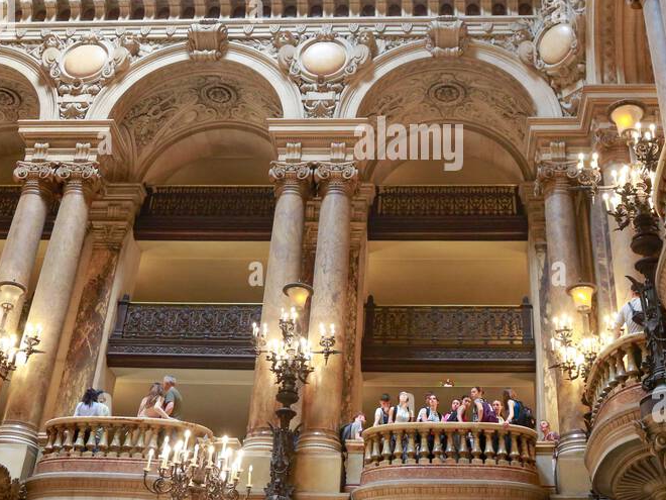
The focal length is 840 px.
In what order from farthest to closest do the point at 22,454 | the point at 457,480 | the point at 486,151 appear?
the point at 486,151, the point at 22,454, the point at 457,480

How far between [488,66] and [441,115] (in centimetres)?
169

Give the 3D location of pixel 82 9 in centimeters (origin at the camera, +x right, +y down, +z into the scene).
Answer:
(-458, -442, 1568)

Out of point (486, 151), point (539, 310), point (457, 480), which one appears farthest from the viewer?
point (486, 151)

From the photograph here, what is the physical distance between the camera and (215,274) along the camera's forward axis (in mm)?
18060

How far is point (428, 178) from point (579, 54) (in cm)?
522

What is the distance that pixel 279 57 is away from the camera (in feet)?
48.7

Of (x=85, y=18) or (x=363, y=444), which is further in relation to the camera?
(x=85, y=18)

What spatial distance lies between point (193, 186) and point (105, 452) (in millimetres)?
6912

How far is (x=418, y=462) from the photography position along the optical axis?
402 inches

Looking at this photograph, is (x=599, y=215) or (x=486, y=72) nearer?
(x=599, y=215)

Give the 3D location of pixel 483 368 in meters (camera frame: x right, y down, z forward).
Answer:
(2.47, 1.91, 13.72)

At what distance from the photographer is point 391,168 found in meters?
16.9

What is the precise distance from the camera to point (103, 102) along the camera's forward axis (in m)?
14.8

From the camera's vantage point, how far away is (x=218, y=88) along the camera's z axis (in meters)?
15.8

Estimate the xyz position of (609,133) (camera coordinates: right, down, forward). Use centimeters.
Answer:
(389, -162, 1146)

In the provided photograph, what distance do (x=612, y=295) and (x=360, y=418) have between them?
3.93m

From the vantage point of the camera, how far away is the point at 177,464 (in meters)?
9.60

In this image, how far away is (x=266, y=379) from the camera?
12100 millimetres

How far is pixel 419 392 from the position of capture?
1637cm

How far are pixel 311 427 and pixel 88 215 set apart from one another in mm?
5974

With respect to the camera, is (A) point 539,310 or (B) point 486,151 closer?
(A) point 539,310

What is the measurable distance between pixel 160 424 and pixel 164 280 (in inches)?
287
